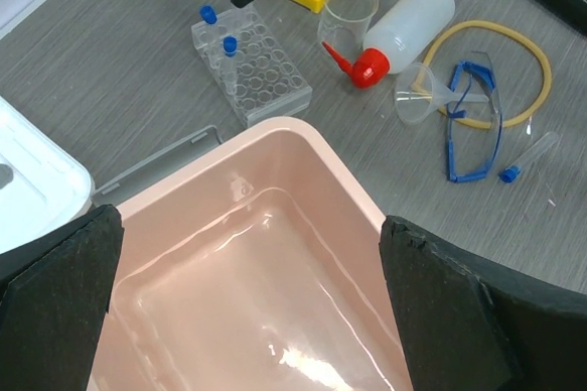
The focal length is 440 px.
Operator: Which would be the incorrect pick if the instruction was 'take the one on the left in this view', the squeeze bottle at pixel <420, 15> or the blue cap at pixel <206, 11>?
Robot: The squeeze bottle.
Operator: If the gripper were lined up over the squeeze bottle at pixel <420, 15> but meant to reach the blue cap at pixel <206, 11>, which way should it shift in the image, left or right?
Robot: Left.
